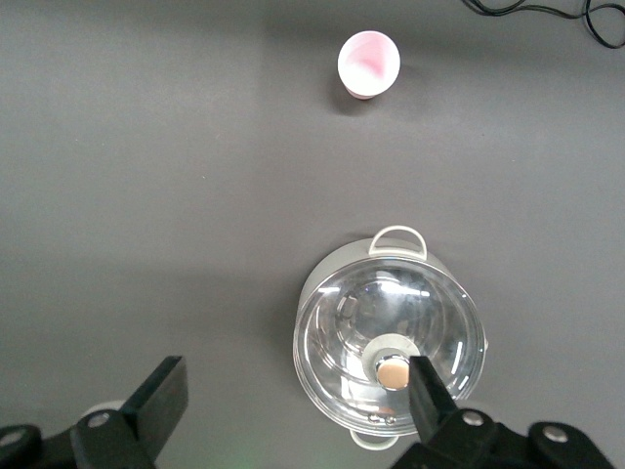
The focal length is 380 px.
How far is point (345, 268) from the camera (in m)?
0.464
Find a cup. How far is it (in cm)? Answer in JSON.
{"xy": [369, 61], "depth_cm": 52.9}
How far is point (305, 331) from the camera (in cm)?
47.8
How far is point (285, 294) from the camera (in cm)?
60.1
